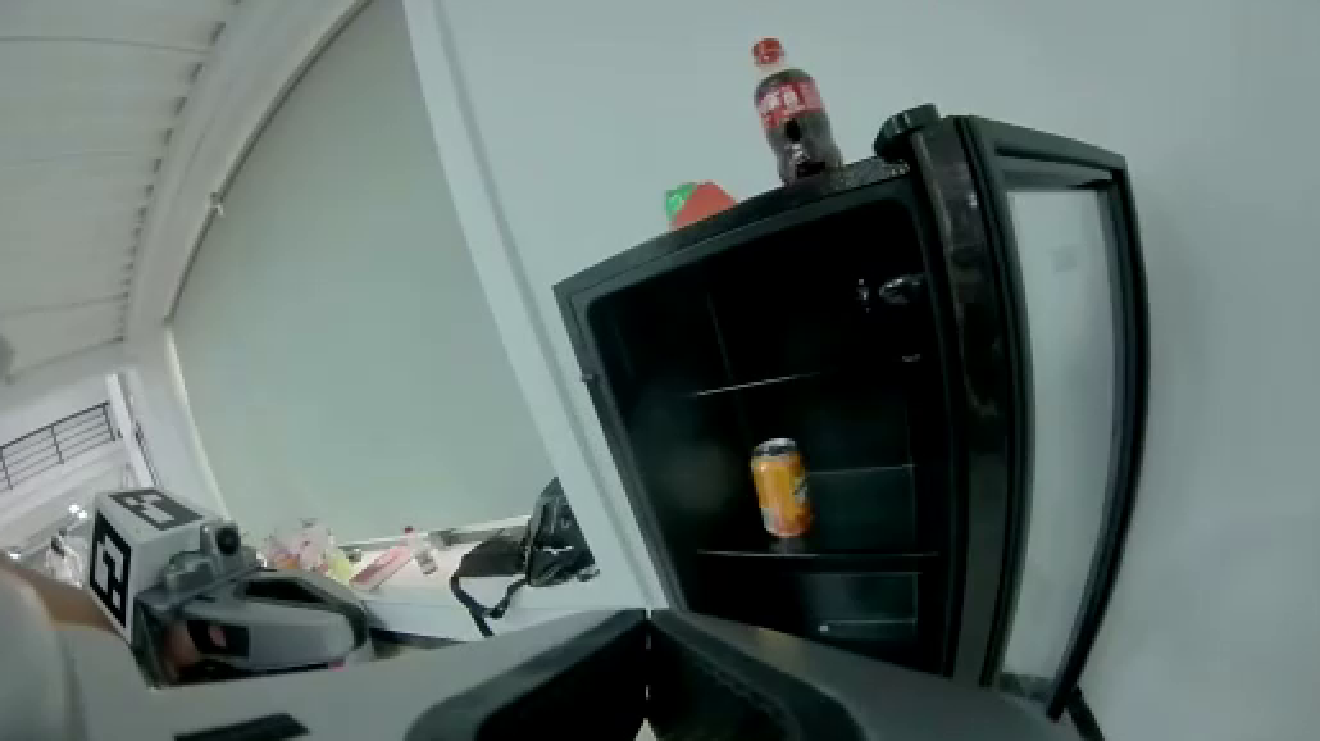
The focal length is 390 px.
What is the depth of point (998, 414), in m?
0.211
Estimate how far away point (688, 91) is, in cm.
58.7
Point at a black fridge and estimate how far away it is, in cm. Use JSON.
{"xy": [977, 383], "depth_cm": 22.0}
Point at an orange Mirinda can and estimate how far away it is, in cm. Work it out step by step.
Position in the image: (777, 467)
Endpoints: (772, 439), (792, 537)
Apparent span = sqrt((792 - 772)^2 + (537 - 439)^2) = 100 px
Actual span ≈ 12.8 cm
Distance = focal length * actual span / apparent span = 390 * 12.8 / 100 = 49.9 cm
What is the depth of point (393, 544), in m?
1.554
